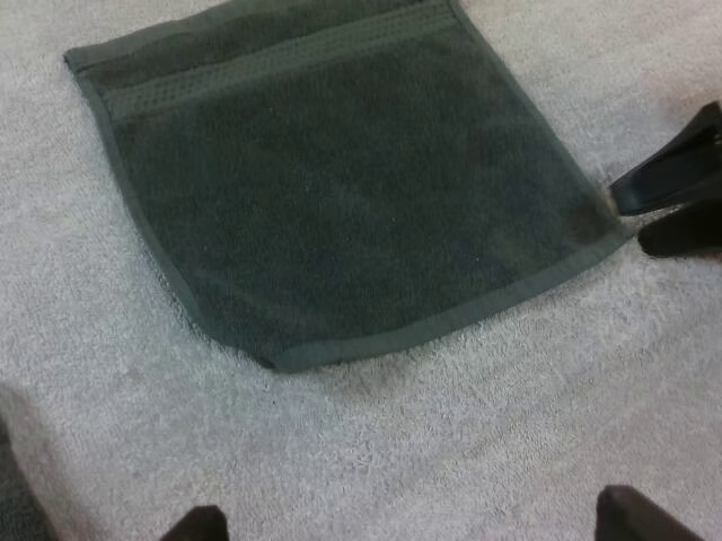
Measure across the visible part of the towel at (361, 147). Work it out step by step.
Real size ≈ 27.1 cm
Edge pixels: (144, 241), (515, 82)
Apparent size = √((515 - 144)² + (241 - 82)²) = 404 px
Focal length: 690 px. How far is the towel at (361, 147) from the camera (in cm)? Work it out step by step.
Distance = focal length · real size / apparent size = 690 · 27.1 / 404 = 46.3 cm
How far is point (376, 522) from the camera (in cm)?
37.4
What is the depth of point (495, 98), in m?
0.476
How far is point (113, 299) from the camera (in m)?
0.390
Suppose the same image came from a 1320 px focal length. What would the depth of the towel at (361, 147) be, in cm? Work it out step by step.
Distance = focal length · real size / apparent size = 1320 · 27.1 / 404 = 88.5 cm
